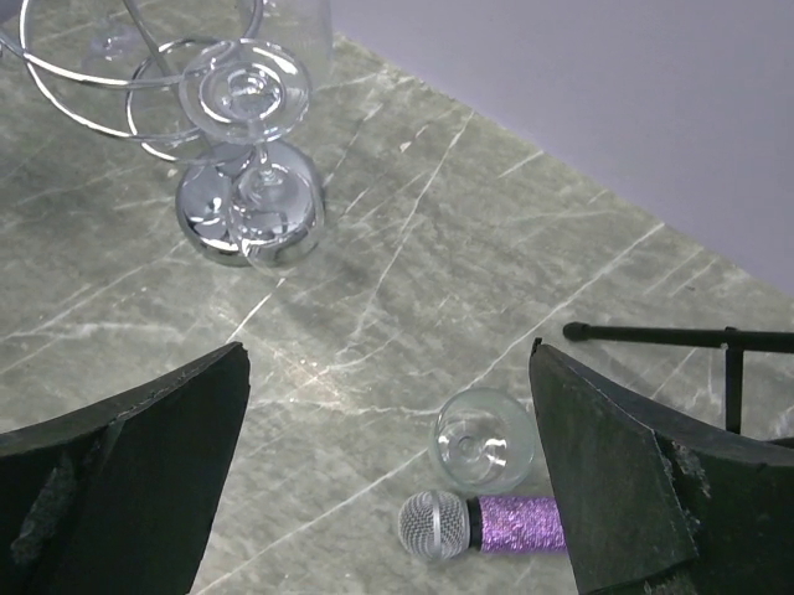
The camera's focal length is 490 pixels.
Is the purple glitter handle in the direction the gripper goes when it moves right in the camera image?
yes
Splitting the photo into two halves along a vertical line through the gripper, is the purple glitter handle found in the left or right part?
right
